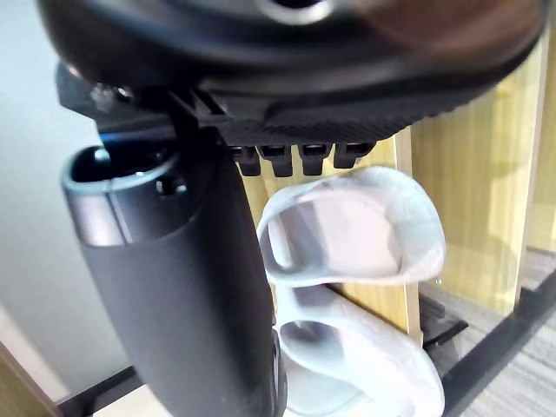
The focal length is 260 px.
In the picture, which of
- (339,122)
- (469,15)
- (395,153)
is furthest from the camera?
(395,153)

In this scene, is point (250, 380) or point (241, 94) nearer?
point (241, 94)

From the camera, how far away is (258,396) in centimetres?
7.5

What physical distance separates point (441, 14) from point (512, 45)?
0.01m

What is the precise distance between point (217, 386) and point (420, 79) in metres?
0.08

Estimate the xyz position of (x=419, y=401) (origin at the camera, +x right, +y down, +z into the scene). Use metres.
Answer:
(0.105, 0.147, 0.202)

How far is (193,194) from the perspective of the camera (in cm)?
5.2

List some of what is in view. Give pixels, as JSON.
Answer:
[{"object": "grey slippers", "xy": [348, 235]}]

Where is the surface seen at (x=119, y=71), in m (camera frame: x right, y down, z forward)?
(-0.028, -0.024, 0.044)

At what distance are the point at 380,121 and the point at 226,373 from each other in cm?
7.3

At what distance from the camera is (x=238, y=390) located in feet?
0.23

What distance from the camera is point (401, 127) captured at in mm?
66

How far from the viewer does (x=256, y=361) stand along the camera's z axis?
7.2cm

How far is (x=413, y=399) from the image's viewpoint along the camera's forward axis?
0.21m

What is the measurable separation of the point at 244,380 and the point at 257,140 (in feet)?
0.21

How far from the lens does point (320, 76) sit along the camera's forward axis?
45 mm

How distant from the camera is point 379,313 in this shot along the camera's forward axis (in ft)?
0.73

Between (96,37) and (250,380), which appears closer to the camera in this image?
(96,37)
